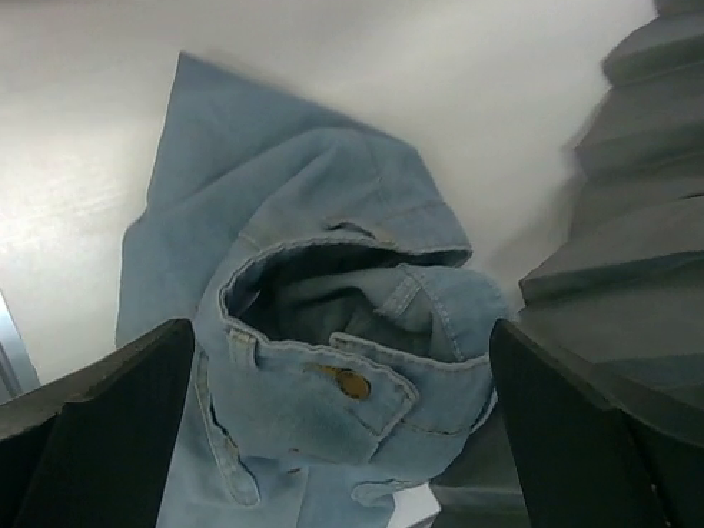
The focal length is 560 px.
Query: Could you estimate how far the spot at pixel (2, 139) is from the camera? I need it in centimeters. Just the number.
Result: 33.3
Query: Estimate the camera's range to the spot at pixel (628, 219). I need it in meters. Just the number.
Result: 0.339
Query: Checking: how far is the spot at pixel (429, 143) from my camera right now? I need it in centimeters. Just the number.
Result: 41.8
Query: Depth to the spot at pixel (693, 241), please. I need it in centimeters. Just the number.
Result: 28.4
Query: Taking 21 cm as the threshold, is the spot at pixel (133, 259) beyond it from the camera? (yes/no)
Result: Yes.
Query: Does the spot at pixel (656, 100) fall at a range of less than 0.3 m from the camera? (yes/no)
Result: No.
